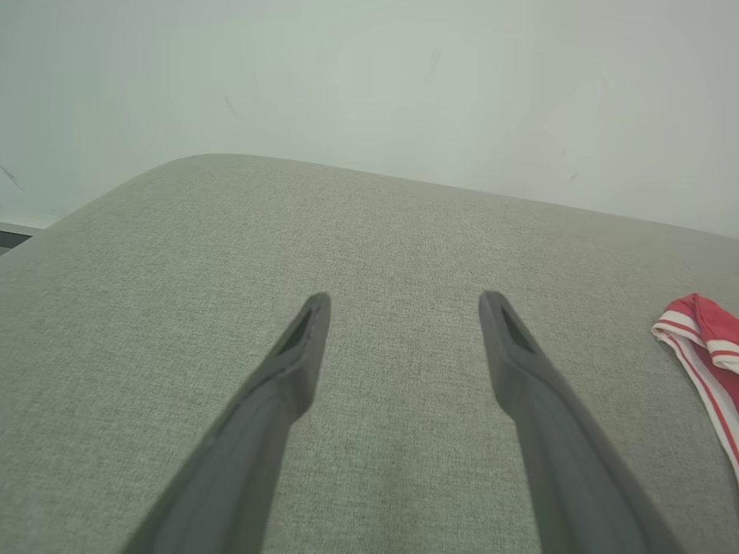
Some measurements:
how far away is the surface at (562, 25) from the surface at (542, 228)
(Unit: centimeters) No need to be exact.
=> In the real scene, the surface at (542, 228) and the surface at (562, 25) are separated by 34 cm, point to point.
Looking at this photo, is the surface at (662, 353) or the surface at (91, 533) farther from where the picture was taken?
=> As for the surface at (662, 353) and the surface at (91, 533), the farther away is the surface at (662, 353).
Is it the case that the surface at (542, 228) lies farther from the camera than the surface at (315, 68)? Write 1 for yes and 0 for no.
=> 0
